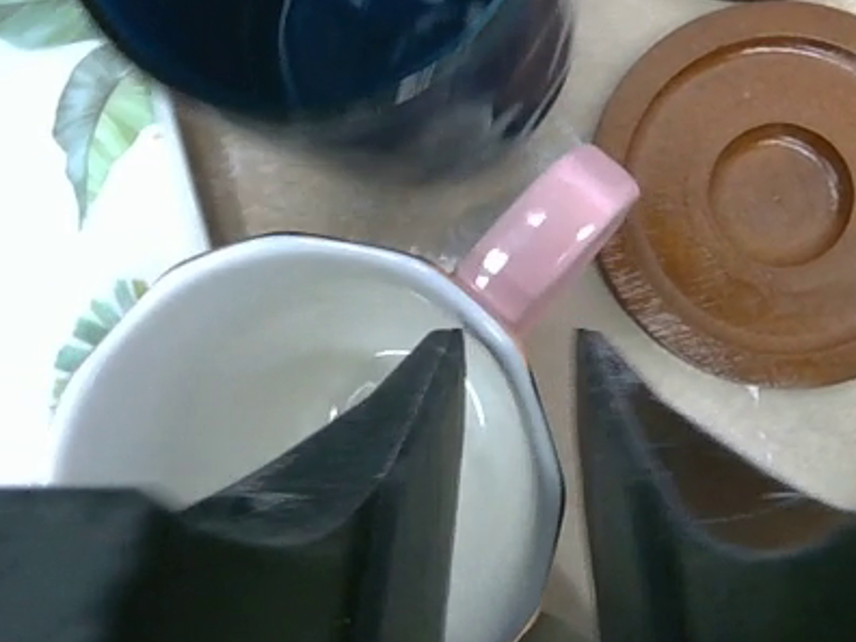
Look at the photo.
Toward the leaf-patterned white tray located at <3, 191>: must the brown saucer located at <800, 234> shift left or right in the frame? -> left
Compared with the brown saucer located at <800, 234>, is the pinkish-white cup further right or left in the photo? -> left
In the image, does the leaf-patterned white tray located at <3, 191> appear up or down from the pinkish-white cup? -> up
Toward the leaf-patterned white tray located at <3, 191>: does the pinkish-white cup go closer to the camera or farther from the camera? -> farther
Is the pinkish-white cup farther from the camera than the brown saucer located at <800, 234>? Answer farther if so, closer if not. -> closer
